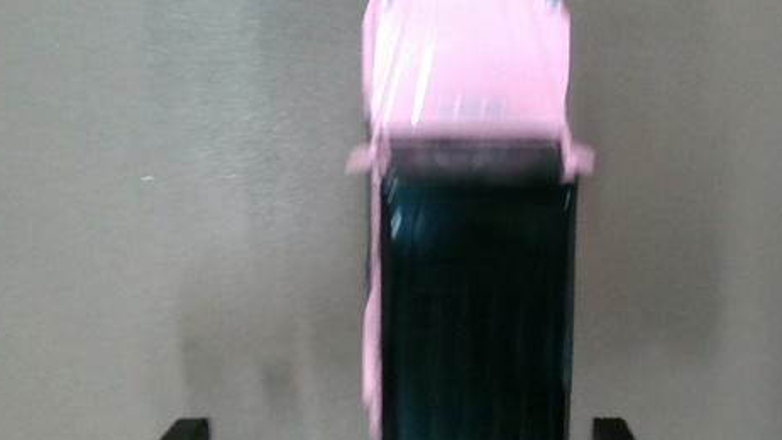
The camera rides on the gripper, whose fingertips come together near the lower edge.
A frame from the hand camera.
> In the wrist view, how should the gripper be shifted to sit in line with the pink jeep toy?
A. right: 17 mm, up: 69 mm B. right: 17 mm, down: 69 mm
A.
